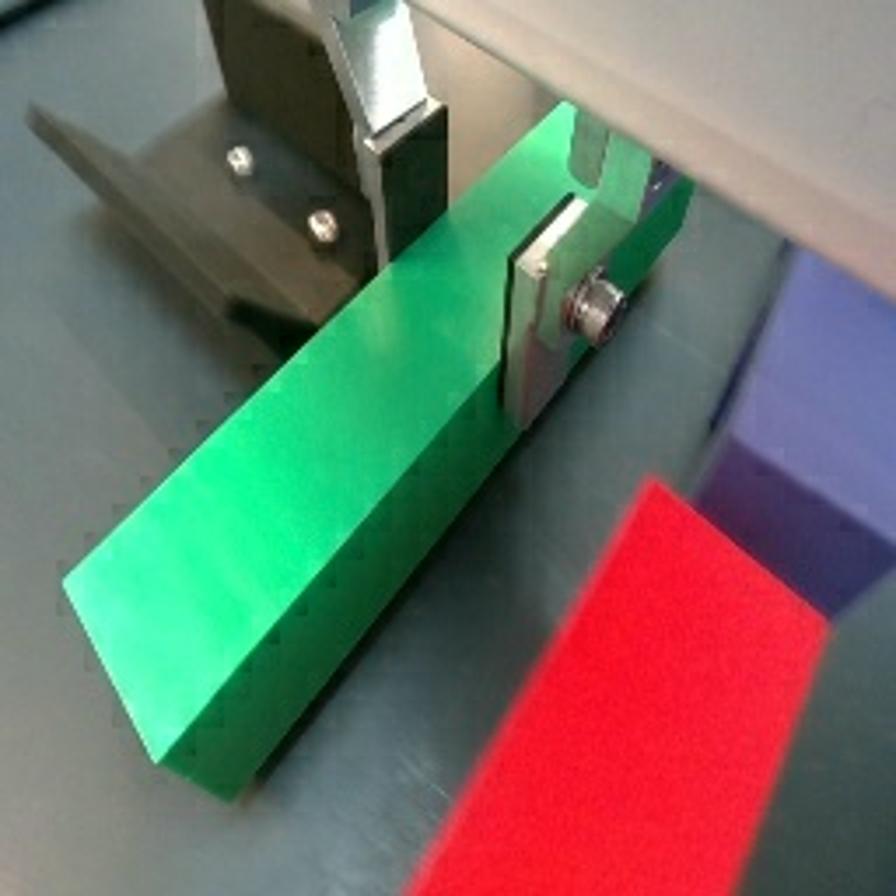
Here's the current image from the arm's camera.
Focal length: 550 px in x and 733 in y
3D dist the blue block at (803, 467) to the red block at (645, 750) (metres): 0.05
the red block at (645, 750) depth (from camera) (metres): 0.07
